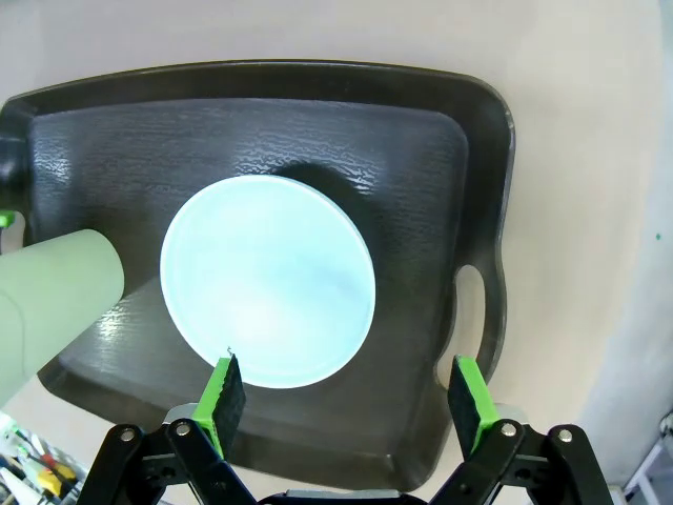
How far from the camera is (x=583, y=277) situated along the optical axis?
215 millimetres

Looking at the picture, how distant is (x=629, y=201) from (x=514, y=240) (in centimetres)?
8.7

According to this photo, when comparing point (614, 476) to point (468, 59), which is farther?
point (614, 476)

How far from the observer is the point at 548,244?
21.3 centimetres

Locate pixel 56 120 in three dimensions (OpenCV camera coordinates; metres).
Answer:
(-0.228, -0.112, 0.230)

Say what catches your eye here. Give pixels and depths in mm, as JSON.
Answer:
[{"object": "bowl", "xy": [267, 278], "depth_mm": 186}]

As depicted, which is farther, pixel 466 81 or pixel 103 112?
pixel 103 112

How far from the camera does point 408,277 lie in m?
0.228

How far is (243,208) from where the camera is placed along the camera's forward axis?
17.5 centimetres

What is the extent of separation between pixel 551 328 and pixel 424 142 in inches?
5.89

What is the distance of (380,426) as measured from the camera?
26.6cm

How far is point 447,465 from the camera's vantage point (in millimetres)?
275

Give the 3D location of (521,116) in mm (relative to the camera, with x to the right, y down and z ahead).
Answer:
(104, -83, 193)

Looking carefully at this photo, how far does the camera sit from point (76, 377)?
309 millimetres

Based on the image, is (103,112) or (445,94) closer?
(445,94)

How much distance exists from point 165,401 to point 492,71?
0.348m

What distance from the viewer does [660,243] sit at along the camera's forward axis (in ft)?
3.318

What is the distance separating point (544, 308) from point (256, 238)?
7.28 inches
